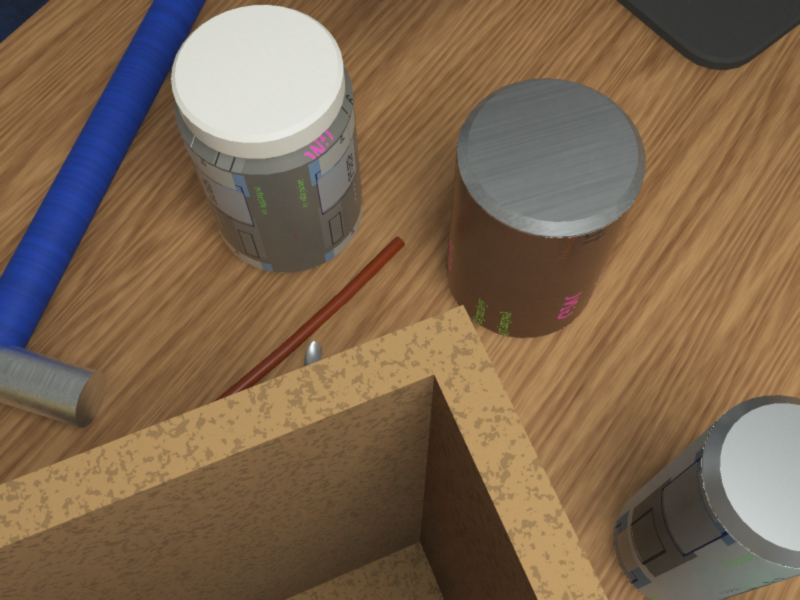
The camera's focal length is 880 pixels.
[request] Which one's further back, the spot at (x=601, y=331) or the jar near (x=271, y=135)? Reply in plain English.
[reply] Of the spot at (x=601, y=331) and the jar near (x=271, y=135), the one farther from the camera is the spot at (x=601, y=331).
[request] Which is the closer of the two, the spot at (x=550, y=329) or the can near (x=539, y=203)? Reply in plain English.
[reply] Measured from the camera, the closer of the spot at (x=550, y=329) and the can near (x=539, y=203) is the can near (x=539, y=203).
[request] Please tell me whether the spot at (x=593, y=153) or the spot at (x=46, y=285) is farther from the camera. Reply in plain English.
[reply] Comparing the spot at (x=593, y=153) with the spot at (x=46, y=285), the object at greater depth is the spot at (x=46, y=285).
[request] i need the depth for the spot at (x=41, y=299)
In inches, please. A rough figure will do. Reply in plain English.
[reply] Looking through the camera, the spot at (x=41, y=299) is about 16 inches away.
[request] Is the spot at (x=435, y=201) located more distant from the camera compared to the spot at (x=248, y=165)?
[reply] Yes.
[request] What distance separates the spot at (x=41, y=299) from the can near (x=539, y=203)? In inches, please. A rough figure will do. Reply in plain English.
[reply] A straight line from the spot at (x=41, y=299) to the can near (x=539, y=203) would be 10 inches long.
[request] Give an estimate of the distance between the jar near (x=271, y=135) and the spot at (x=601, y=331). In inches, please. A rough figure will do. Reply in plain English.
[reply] The segment joining the jar near (x=271, y=135) and the spot at (x=601, y=331) has a length of 7 inches.
